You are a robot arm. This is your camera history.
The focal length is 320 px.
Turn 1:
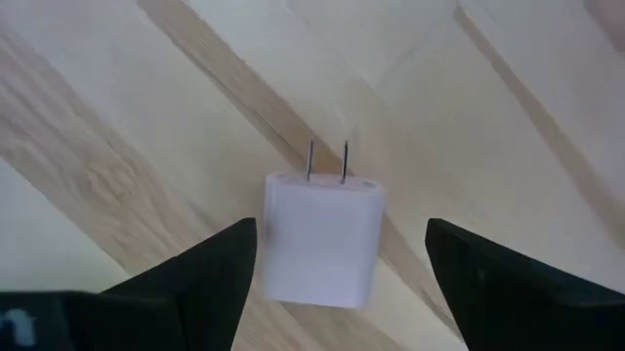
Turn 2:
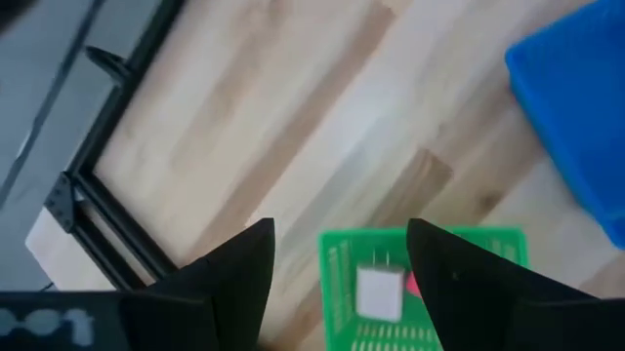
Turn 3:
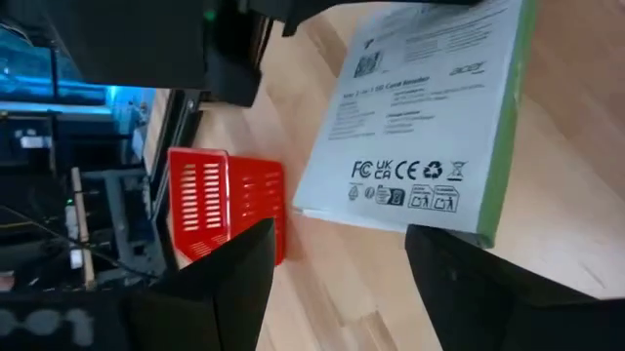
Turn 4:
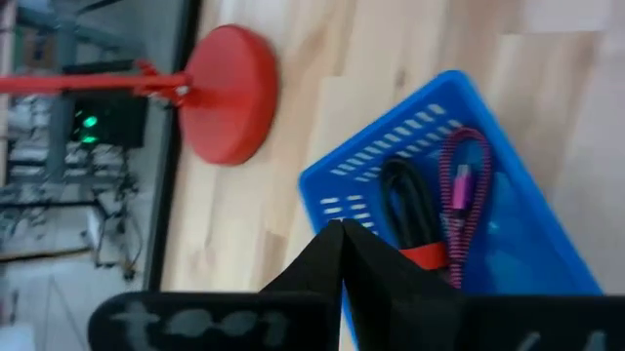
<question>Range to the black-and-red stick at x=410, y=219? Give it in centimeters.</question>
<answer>18.9</answer>
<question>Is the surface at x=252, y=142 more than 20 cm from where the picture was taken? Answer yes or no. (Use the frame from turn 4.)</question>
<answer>yes</answer>
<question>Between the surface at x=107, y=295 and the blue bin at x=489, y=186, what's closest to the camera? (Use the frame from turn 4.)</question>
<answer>blue bin at x=489, y=186</answer>
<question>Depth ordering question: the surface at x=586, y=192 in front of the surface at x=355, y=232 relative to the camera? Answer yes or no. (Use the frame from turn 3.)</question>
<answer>yes</answer>
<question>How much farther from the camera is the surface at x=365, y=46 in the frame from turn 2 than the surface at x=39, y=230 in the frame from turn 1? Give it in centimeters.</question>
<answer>16.0</answer>
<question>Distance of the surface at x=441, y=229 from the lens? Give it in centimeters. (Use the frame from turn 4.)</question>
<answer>18.5</answer>
